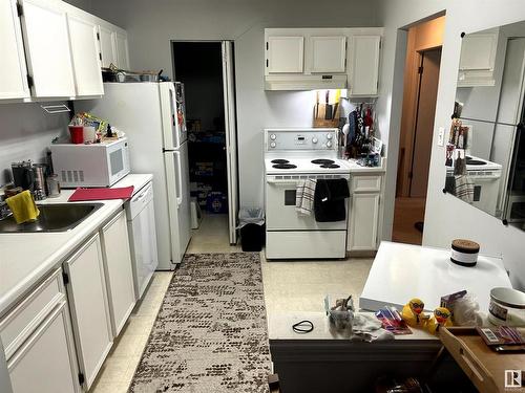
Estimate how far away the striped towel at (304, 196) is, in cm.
349.4
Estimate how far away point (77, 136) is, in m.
2.793
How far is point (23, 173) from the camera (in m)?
2.445
